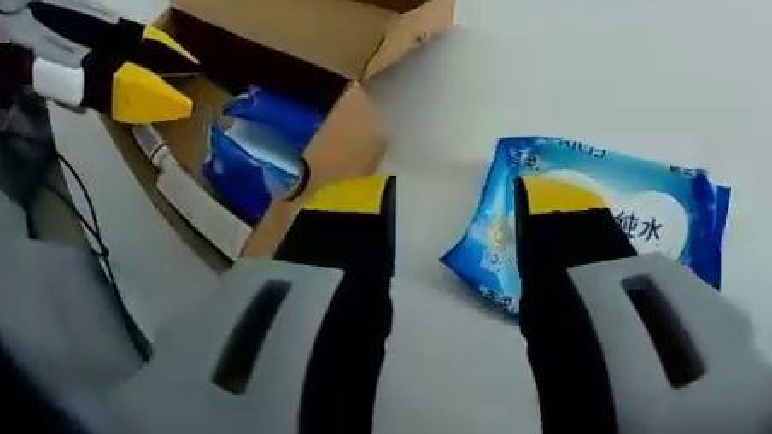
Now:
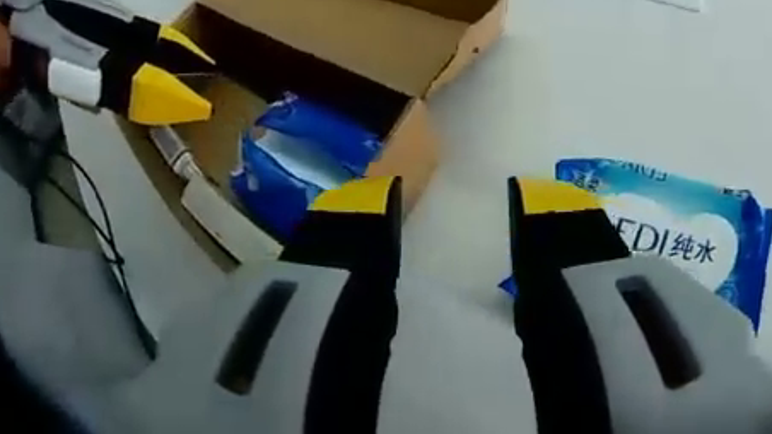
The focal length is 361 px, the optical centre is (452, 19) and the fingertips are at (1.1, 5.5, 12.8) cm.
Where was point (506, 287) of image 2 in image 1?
[447, 262]
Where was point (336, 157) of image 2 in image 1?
[290, 139]
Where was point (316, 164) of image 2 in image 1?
[272, 146]
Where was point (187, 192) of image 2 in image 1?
[162, 179]
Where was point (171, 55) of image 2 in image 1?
[154, 55]
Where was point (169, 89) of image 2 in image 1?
[151, 87]
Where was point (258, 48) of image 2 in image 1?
[230, 47]
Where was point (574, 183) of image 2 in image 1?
[512, 161]
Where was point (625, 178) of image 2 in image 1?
[562, 155]
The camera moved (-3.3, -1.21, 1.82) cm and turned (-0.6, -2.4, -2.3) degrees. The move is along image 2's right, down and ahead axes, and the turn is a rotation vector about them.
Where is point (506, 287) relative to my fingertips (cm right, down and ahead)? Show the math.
Match in image 1: (447, 262)
Lens distortion: too large to triangulate
Depth by eye ≈ 16.6 cm
Right of the camera ≈ 3.2 cm
Down from the camera ≈ 15.7 cm
Offset = (right, down, depth) − fingertips = (3.2, 15.7, 16.6) − (1.1, 5.5, 12.8) = (2.1, 10.2, 3.8) cm
Would the fingertips close on that exact spot? no
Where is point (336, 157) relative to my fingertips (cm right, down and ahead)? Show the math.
Match in image 1: (290, 139)
Lens distortion: too large to triangulate
Depth by eye ≈ 22.0 cm
Right of the camera ≈ -7.7 cm
Down from the camera ≈ 9.3 cm
Offset = (right, down, depth) − fingertips = (-7.7, 9.3, 22.0) − (1.1, 5.5, 12.8) = (-8.8, 3.8, 9.2) cm
Would the fingertips close on that exact spot? no
